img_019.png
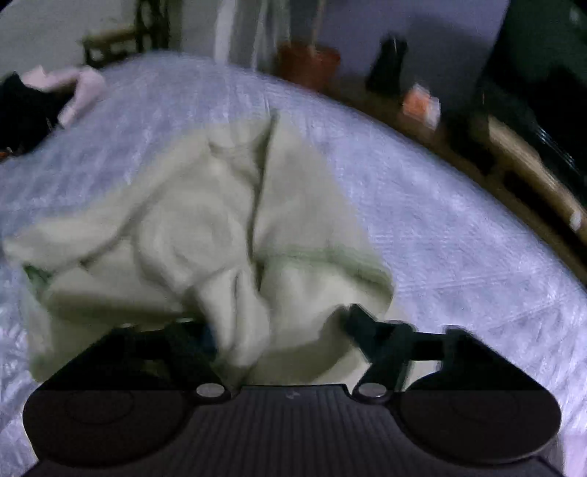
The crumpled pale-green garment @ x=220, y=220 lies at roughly 0.183m from the camera.
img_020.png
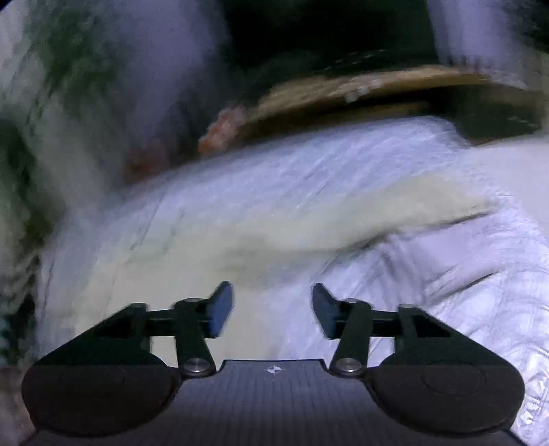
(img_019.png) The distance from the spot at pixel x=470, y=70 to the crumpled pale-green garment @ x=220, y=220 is 1.215m.
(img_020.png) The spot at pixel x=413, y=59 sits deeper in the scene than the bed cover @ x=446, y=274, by 0.675m.
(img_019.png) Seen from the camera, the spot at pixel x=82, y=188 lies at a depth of 0.216m.
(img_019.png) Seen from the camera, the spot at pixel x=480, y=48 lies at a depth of 0.684m.
